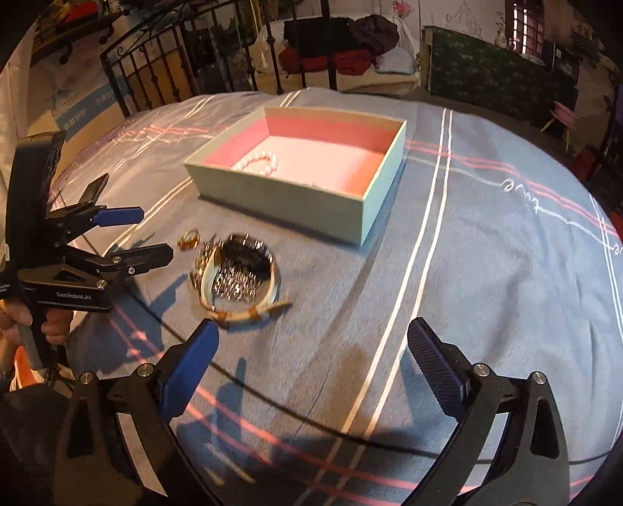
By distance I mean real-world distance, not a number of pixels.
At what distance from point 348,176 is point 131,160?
0.487m

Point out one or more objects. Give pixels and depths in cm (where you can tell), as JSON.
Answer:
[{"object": "cream-strapped watch", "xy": [239, 276], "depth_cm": 17.3}, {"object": "black cable", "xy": [310, 422]}, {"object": "gold ring", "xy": [189, 238]}, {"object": "open box", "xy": [295, 194], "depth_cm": 17.4}, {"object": "pearl bracelet", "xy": [258, 161]}]

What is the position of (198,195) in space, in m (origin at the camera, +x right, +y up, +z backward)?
(-0.133, 0.066, -0.257)

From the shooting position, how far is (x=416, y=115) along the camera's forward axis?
0.327m

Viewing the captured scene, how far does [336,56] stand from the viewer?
1097 millimetres

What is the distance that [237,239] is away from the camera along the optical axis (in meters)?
0.163

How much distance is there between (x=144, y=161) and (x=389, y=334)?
0.511 m

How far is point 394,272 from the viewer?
0.549 ft

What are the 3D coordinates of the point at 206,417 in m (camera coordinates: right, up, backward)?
(-0.063, -0.100, -0.109)

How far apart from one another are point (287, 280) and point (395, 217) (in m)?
0.107

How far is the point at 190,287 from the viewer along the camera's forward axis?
0.572 ft

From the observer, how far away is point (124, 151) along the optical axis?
45.5cm

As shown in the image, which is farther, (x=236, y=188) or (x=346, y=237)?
(x=236, y=188)

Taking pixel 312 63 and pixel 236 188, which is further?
pixel 312 63

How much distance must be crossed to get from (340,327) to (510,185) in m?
0.262

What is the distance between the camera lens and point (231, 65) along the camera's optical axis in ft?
5.644

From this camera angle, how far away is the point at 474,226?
182 millimetres

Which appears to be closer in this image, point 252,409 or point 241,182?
point 252,409
